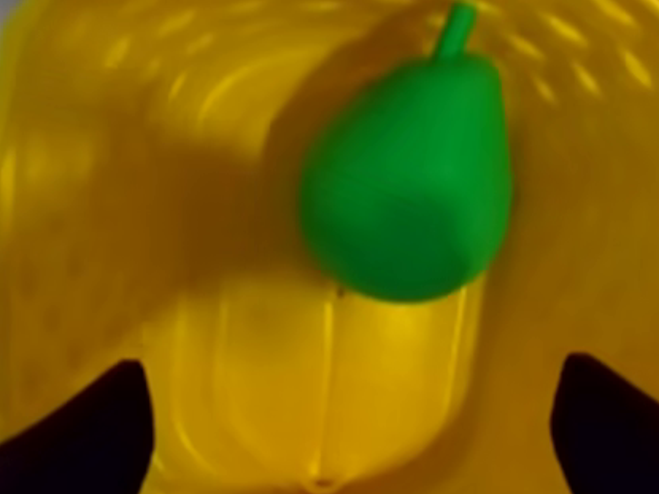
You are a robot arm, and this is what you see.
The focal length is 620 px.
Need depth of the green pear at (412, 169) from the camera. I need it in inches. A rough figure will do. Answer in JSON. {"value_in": 7}
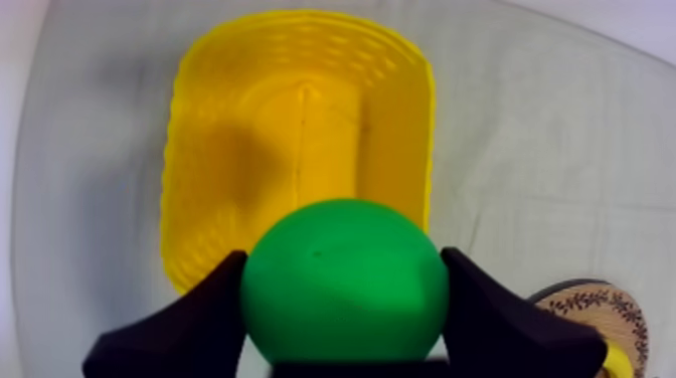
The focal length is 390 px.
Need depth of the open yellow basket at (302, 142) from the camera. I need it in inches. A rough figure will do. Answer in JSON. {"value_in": 15}
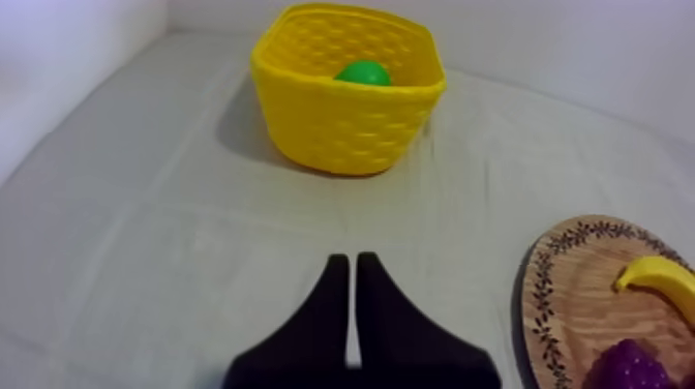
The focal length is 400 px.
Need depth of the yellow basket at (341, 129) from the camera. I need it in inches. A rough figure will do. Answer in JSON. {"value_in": 15}
